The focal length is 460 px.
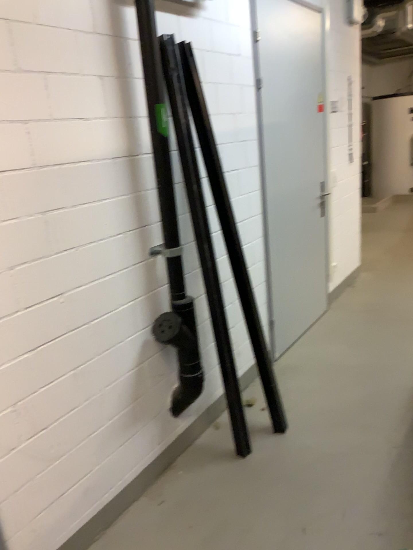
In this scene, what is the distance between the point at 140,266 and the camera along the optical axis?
6.49 ft

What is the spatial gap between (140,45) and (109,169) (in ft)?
1.76

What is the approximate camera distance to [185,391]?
2252 mm

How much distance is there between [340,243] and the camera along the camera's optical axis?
405cm

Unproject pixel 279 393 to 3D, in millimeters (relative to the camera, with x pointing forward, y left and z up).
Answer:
(2783, -448, -752)

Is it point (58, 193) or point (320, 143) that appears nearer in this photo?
point (58, 193)

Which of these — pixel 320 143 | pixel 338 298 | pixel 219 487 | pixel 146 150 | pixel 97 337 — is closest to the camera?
pixel 97 337

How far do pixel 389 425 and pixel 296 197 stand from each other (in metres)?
1.60

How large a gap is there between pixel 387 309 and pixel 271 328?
134cm

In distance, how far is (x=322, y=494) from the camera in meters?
1.99

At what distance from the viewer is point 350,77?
4.00 m

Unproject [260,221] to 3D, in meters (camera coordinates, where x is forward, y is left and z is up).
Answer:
(2.82, -0.34, 0.29)

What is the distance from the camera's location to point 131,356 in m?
1.97

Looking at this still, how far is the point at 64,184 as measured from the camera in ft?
5.29

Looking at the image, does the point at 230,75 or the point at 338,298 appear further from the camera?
the point at 338,298

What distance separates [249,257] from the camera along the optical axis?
9.12ft

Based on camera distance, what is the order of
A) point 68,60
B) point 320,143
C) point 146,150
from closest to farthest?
point 68,60 → point 146,150 → point 320,143

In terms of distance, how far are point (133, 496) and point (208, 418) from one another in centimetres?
62

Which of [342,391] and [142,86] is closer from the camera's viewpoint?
[142,86]

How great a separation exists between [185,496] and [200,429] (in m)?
0.44

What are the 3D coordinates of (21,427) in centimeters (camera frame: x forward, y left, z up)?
(155, 62, -53)

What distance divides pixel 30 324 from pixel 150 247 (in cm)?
64

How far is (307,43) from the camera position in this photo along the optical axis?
3.19 metres
